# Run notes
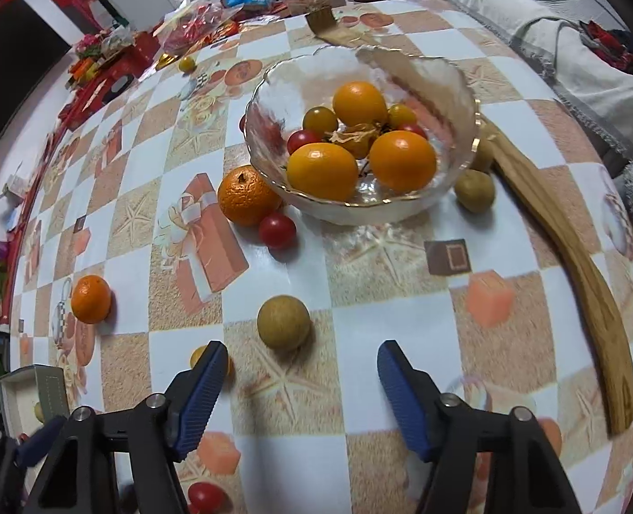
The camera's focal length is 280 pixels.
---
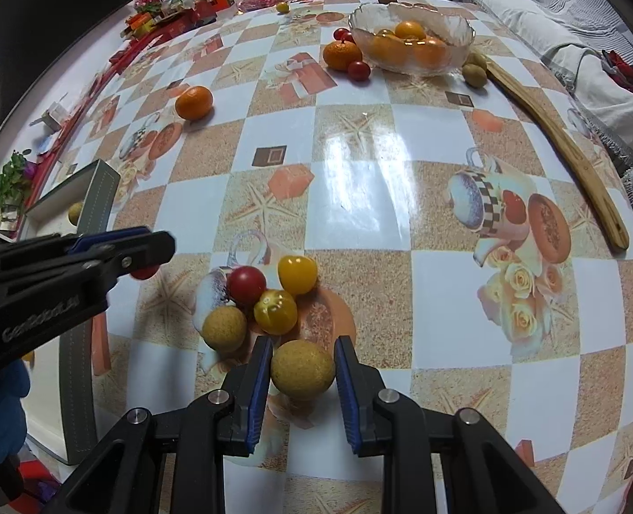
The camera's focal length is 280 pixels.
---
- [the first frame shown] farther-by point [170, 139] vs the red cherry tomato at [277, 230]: 8 cm
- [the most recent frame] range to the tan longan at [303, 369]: 10 cm
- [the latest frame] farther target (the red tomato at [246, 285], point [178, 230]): point [178, 230]
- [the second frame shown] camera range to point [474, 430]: 5 cm
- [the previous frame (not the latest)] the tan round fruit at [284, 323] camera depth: 12 cm
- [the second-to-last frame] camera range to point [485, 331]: 12 cm
